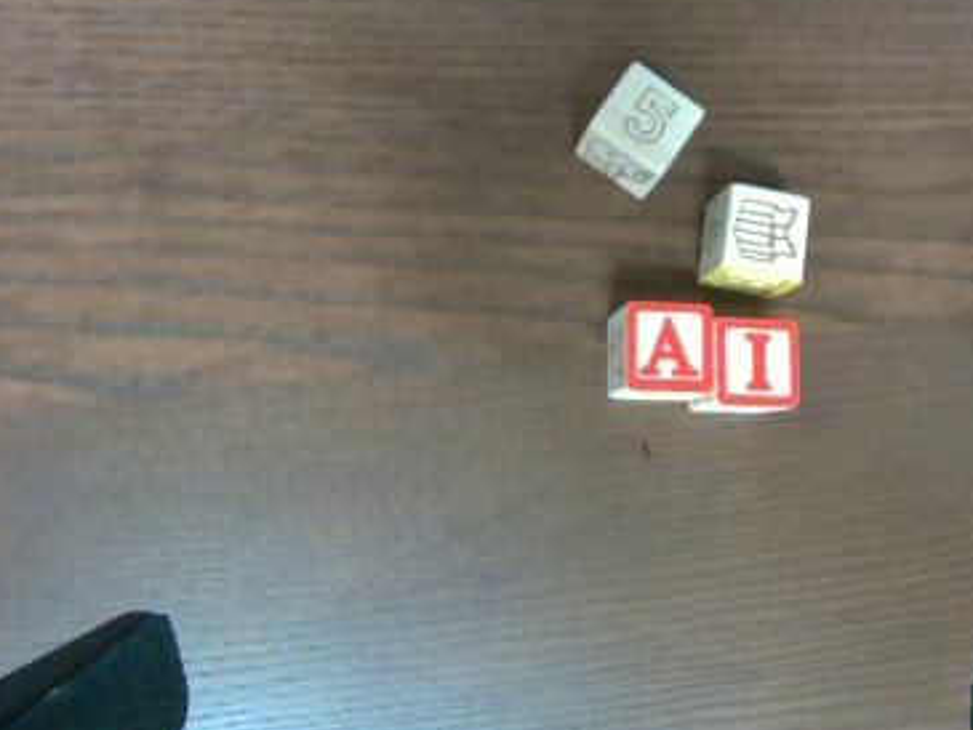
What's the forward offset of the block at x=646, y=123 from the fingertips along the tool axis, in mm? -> 227
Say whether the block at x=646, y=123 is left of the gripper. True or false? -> false
